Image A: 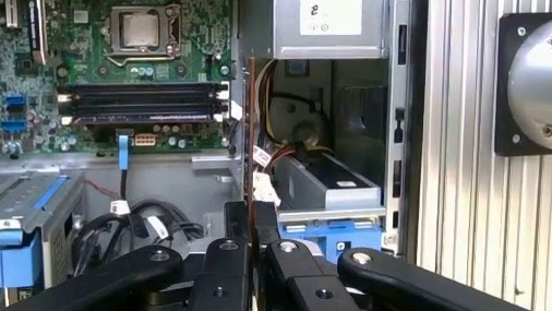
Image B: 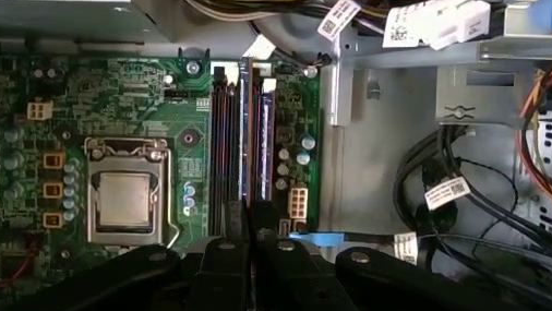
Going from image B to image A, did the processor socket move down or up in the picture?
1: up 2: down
1: up
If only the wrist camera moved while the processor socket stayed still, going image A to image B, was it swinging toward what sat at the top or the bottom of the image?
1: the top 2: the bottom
1: the top
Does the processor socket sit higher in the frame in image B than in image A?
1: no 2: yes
1: no
